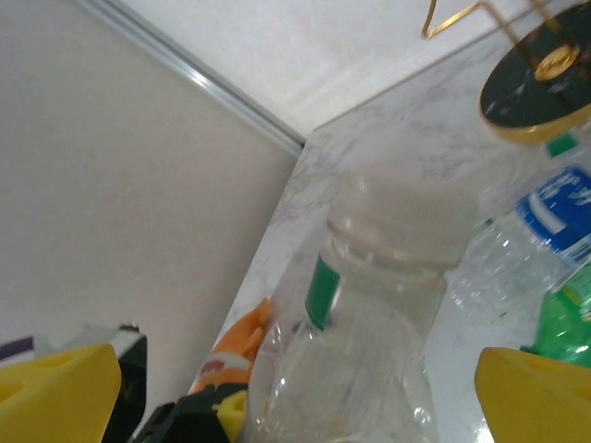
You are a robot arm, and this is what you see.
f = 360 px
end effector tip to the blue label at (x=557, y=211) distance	0.22m
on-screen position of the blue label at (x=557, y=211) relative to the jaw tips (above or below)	above
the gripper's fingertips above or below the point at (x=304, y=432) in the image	above
